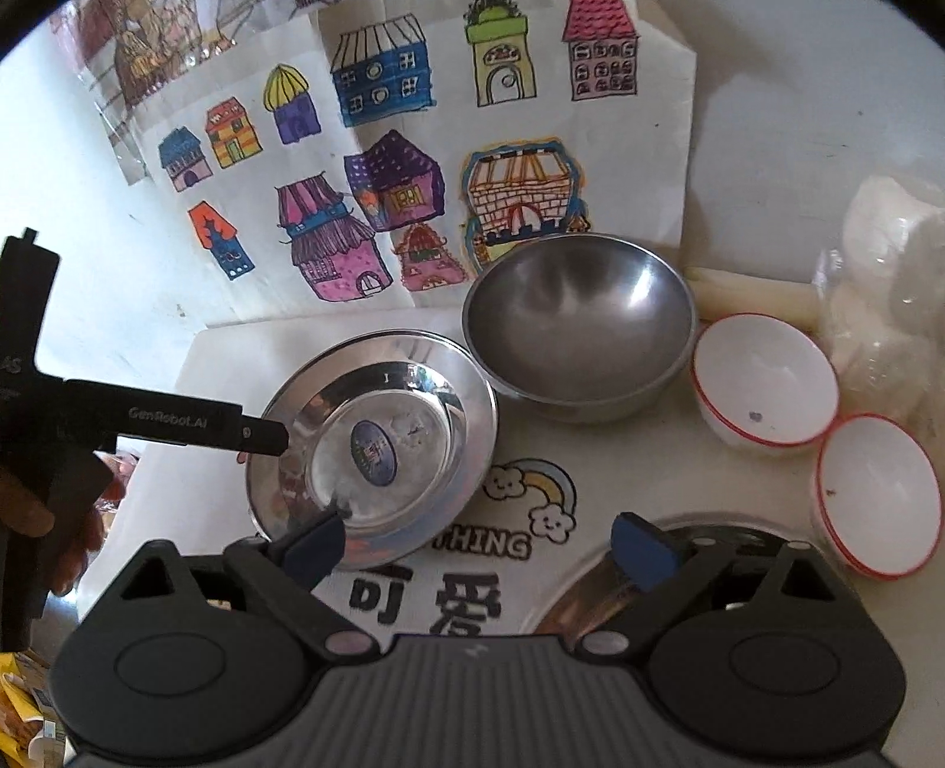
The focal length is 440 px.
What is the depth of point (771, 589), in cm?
6.2
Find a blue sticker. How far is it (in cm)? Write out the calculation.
Pixel: (372, 452)
Opposite edges: (354, 462), (392, 445)
Span in the image = √((392 - 354)² + (462 - 445)²) = 42 px
True span ≈ 2.6 cm
Distance = focal length · true span / span in the image = 440 · 2.6 / 42 = 27.2 cm
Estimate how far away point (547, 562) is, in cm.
20.1
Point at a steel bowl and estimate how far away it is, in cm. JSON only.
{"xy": [579, 326], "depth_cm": 24.0}
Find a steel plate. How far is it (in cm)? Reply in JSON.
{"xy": [391, 419], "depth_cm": 26.9}
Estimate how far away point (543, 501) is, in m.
0.220
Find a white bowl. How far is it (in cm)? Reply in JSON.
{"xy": [766, 385], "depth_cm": 20.4}
